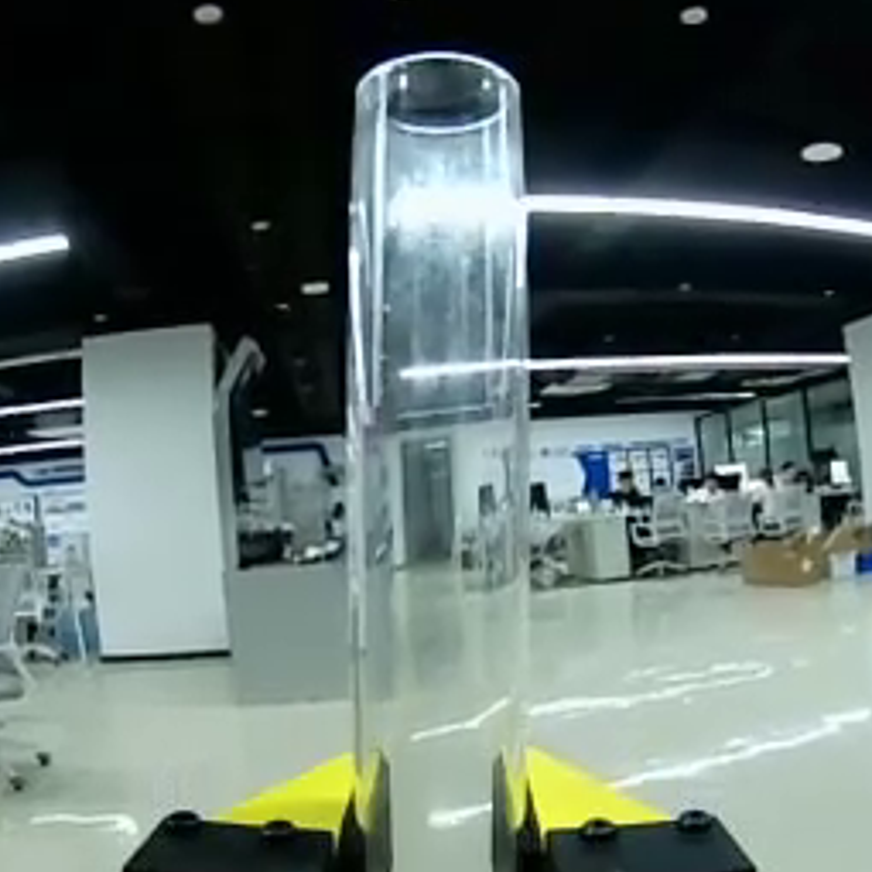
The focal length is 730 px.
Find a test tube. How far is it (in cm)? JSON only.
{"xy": [432, 254], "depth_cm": 8.8}
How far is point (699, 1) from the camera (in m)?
2.360
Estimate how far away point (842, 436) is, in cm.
568.6
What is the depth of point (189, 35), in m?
2.325
